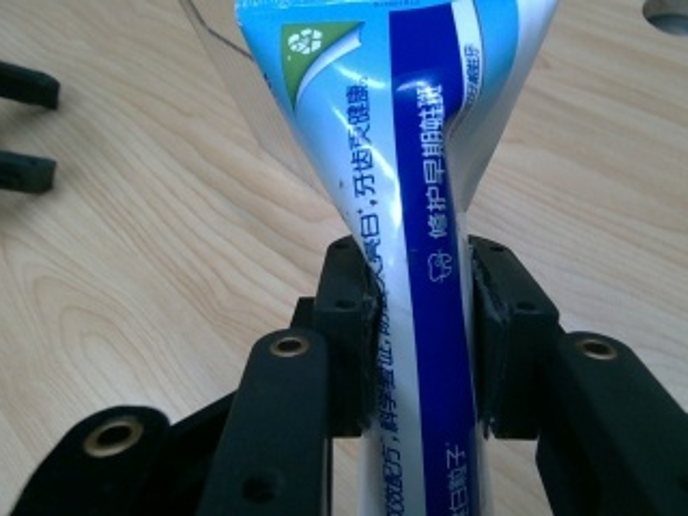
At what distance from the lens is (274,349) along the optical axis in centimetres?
7.4

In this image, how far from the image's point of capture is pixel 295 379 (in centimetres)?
6.6

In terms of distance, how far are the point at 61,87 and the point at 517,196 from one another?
0.328 meters

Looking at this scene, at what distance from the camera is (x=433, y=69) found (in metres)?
0.079

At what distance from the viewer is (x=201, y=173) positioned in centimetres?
28.1

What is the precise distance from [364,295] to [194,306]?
172 millimetres

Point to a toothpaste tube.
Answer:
[411,162]

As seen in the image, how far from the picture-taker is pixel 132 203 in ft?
0.915

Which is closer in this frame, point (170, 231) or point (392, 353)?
point (392, 353)

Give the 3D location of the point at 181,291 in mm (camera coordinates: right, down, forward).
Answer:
(-81, 17, 241)

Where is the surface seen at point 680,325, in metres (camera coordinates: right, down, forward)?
(0.142, 0.029, 0.186)

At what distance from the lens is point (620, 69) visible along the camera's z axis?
26.4 cm

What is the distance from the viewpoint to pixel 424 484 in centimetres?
8.3

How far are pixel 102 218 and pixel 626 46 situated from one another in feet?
1.084

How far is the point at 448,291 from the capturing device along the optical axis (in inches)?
3.16

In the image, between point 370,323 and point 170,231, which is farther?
point 170,231

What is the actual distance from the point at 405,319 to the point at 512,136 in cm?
20.6

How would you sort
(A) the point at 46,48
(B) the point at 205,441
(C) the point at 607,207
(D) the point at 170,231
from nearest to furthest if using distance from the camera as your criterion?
(B) the point at 205,441, (C) the point at 607,207, (D) the point at 170,231, (A) the point at 46,48
